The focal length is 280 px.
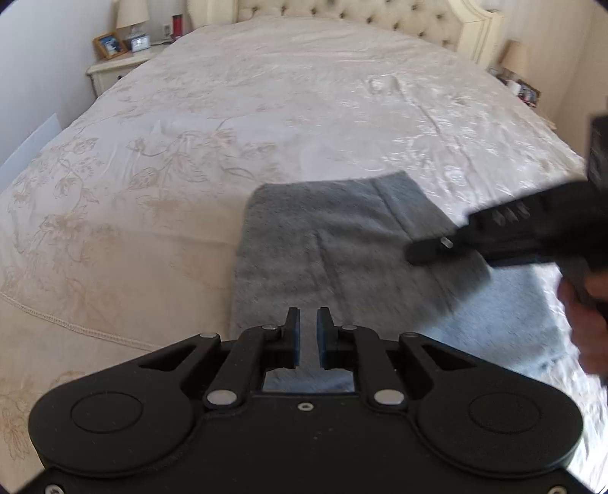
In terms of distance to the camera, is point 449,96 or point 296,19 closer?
point 449,96

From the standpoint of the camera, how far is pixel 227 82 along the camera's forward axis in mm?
617

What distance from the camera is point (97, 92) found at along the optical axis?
3.779ft

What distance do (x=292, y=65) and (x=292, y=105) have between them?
1.161ft

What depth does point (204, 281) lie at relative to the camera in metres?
0.276

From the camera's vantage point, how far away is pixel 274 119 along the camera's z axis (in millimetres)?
496

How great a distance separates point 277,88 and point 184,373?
686 mm

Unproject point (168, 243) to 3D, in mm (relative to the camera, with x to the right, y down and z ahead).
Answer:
(-154, -6, 297)

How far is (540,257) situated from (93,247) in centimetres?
44.8

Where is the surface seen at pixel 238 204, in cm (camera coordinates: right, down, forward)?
(-8.3, -5.6, 34.6)

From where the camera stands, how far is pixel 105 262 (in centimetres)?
26.9

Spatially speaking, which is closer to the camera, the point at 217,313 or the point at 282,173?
the point at 217,313

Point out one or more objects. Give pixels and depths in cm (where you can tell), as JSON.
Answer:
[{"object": "cream floral bedspread", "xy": [159, 198], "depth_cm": 33.8}, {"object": "small clock", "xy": [140, 42], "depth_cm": 108.1}, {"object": "grey pants", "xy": [326, 243]}, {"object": "nightstand", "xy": [113, 72], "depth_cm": 107.8}, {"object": "lamp", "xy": [131, 15]}, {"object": "tufted headboard", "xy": [342, 11], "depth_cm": 116.2}]

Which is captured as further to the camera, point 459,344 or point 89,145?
point 89,145

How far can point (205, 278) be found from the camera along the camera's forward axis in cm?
27.9

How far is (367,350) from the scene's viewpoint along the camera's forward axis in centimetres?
8.4

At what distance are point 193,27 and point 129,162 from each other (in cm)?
145.6

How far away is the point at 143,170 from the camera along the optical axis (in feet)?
1.209
